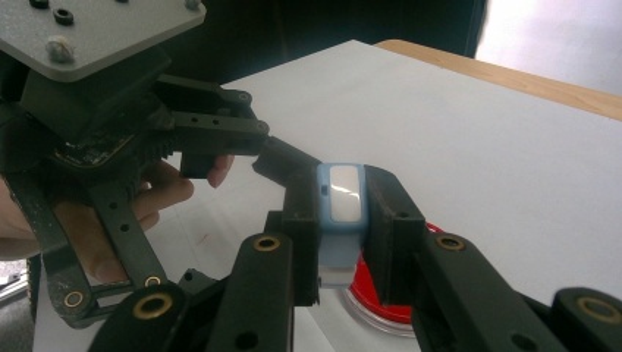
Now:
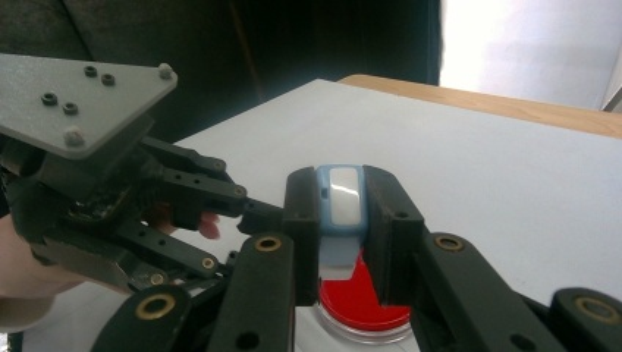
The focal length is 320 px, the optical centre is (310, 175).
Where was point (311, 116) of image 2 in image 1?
[344, 80]
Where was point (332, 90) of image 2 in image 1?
[368, 53]
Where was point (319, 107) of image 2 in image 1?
[353, 71]
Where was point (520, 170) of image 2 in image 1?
[572, 165]
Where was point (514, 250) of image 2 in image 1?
[559, 252]
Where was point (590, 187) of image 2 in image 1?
out of view
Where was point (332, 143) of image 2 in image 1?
[365, 111]
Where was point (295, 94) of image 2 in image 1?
[328, 54]
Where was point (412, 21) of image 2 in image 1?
out of view
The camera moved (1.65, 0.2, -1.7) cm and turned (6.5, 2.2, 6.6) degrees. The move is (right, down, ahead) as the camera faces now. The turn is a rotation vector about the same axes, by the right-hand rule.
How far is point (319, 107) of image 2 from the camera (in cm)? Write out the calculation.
Same point in image 1: (353, 71)
Lens distortion: small
Corrected for the turn = (353, 71) rotated by (-6.5, -2.2, -6.6) degrees = (330, 107)
Parallax in x = 330 - 319 = 11 px
Pixels from centre = 330 - 310 = 20 px
Depth = (focal length × move right - pixels from centre × move ahead) / parallax = (320 × 1.65 - 20 × (-1.7)) / 11 = (528 - (-34)) / 11 = 562 / 11 = 51.1 cm
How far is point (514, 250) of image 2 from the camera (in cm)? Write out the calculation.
Same point in image 1: (559, 252)
Lens distortion: small
Corrected for the turn = (559, 252) rotated by (-6.5, -2.2, -6.6) degrees = (556, 260)
Parallax in x = 556 - 514 = 42 px
Pixels from centre = 556 - 310 = 246 px
Depth = (focal length × move right - pixels from centre × move ahead) / parallax = (320 × 1.65 - 246 × (-1.7)) / 42 = (528 - (-418.2)) / 42 = 946.2 / 42 = 22.5 cm
